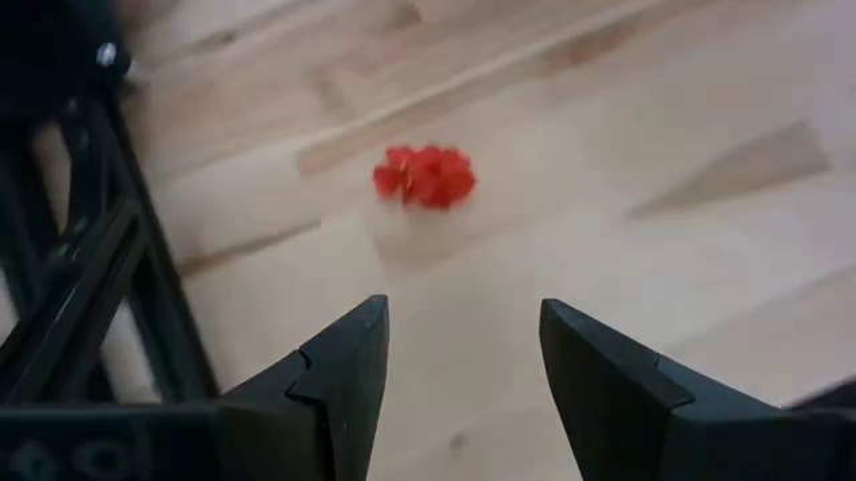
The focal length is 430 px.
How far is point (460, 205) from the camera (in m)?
0.237
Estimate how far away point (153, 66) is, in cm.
25.0
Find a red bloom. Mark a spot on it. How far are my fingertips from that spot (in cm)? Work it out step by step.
Where the fingertips would meet: at (470, 319), depth ≈ 11.0 cm
Red bloom: at (427, 177), depth ≈ 22.9 cm
Ahead = object depth − fingertip depth = 22.9 − 11.0 = 11.9 cm
Right of the fingertips ≈ -1.2 cm
Down from the fingertips ≈ -5.4 cm
Total distance = √(ahead² + right² + down²) = √(11.9² + (-1.2)² + (-5.4)²) = 13.1 cm
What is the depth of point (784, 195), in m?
0.233
